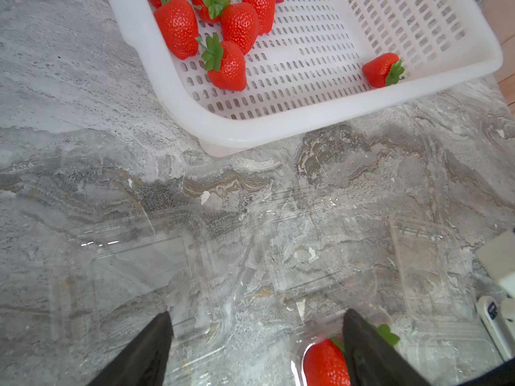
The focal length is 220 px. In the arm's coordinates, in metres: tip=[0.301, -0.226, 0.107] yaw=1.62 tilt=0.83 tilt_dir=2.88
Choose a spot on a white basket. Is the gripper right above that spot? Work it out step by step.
White basket: pixel (308, 90)
Spot straight below the gripper: (221, 297)
Gap right in the image ≈ 0.089 m
Gap up in the image ≈ 0.209 m
Image right, in the arm's axes = (cos(yaw), sin(yaw)) = (cos(1.62), sin(1.62)) = (-0.049, 0.999)
Image up, in the arm's axes = (-sin(yaw), cos(yaw)) = (-0.999, -0.049)
Move = gap right × image right + gap up × image up = 0.089 × (-0.049, 0.999) + 0.209 × (-0.999, -0.049) = (-0.213, 0.079) m
New position = tip + move = (0.301, -0.226) + (-0.213, 0.079) = (0.088, -0.147) m
Distance to move = √((-0.213)² + 0.079²) = 0.227 m
Lined up (within 0.02 m)? 0.227 ≥ 0.02, so no
